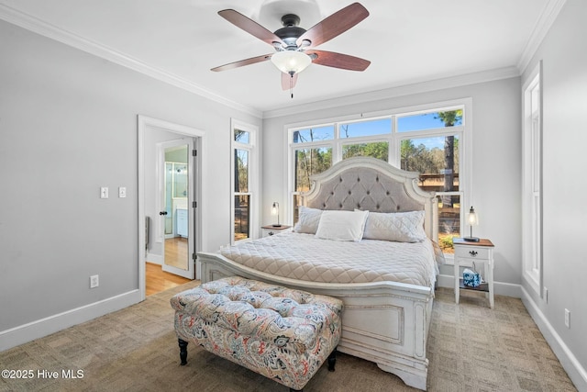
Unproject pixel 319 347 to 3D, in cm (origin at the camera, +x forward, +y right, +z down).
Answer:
(169, 16, 92)

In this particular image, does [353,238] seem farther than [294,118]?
No

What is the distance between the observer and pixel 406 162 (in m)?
3.97

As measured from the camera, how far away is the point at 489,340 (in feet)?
7.72

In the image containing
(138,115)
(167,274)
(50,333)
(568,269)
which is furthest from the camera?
(167,274)

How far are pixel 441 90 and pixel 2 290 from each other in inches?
197

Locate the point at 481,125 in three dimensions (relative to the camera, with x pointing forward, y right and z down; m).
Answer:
(3.46, 2.34, -0.88)

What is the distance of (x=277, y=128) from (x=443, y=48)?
113 inches

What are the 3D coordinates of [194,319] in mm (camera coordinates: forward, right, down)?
(1920, -684, 859)

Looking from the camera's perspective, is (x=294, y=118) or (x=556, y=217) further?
(x=294, y=118)

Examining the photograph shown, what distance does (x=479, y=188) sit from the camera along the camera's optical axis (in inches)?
137

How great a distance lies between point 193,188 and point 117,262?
1397 mm

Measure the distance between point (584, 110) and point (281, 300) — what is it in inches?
90.1

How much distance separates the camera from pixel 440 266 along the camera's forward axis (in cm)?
362

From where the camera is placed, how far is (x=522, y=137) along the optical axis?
318 cm

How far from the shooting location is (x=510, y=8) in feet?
7.38

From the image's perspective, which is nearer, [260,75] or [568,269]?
[568,269]

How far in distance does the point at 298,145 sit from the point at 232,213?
5.37 feet

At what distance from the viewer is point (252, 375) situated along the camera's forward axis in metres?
1.91

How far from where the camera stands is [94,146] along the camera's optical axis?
110 inches

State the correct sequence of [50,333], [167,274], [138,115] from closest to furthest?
1. [50,333]
2. [138,115]
3. [167,274]

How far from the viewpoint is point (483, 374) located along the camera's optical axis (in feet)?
6.28

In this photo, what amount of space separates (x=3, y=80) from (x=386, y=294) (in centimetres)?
337
